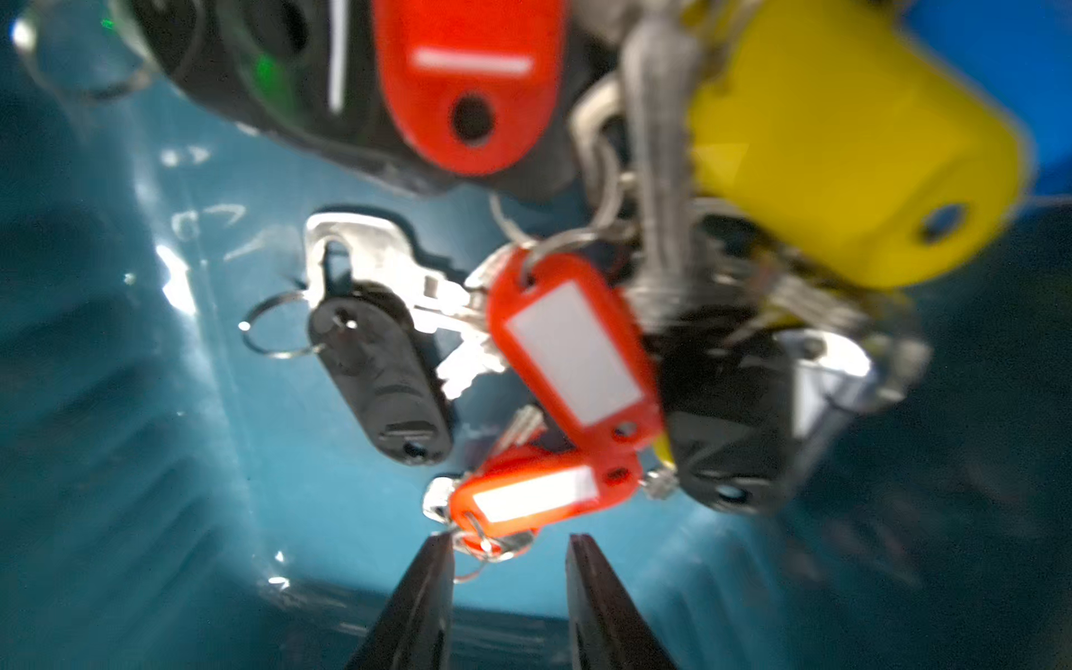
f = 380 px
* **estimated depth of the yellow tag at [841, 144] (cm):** 4.5
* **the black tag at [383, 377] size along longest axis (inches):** 1.7
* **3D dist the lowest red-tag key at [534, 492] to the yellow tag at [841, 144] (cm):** 8.0
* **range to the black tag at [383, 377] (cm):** 7.9
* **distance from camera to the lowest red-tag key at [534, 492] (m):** 0.090
